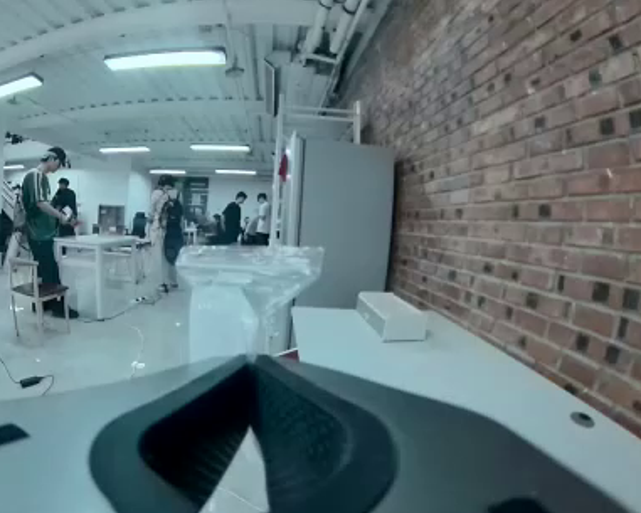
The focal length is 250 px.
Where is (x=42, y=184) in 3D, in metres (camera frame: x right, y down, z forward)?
(-2.428, -0.605, 1.334)

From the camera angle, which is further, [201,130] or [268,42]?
[201,130]

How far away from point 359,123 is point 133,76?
299.9cm

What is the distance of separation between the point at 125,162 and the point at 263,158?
257.6 centimetres

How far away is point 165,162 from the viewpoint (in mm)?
3761

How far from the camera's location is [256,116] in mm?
3735

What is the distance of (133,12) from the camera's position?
118.7 cm

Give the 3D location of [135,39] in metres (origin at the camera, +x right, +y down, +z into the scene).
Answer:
(-1.769, -2.241, 1.568)

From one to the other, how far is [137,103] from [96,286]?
3.141 meters

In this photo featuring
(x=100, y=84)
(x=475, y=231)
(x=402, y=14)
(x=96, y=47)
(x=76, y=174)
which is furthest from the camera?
(x=76, y=174)

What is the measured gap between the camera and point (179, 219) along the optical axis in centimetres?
288.2

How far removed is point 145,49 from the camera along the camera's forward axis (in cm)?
176.4

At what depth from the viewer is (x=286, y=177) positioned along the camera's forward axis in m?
1.355

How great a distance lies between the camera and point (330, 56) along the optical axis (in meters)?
1.909

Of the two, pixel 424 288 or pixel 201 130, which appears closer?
pixel 424 288

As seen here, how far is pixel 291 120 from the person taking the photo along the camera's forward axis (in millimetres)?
1789

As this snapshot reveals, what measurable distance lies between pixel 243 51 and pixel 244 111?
1.302m

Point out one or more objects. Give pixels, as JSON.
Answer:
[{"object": "bag", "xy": [239, 291]}]
